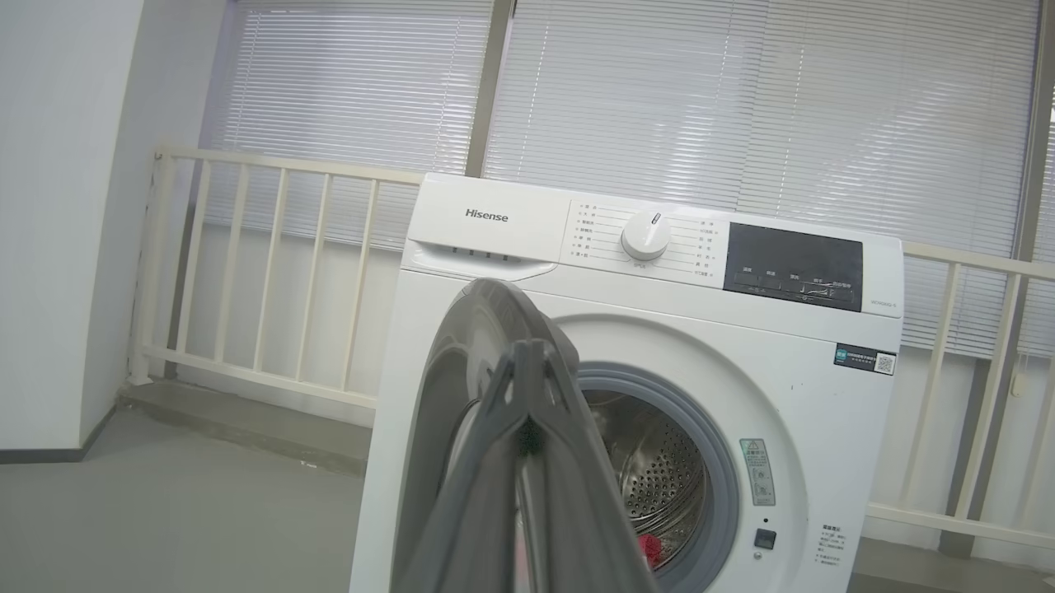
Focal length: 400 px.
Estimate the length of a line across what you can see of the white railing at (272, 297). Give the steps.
Real span ~ 84.2 cm
Edges: (264, 384), (287, 159)
Span in pixels = sqrt((287 - 264)**2 + (384 - 159)**2) = 226 px
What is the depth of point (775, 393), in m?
0.46
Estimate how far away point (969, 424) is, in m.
1.33
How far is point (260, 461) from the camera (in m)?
1.30
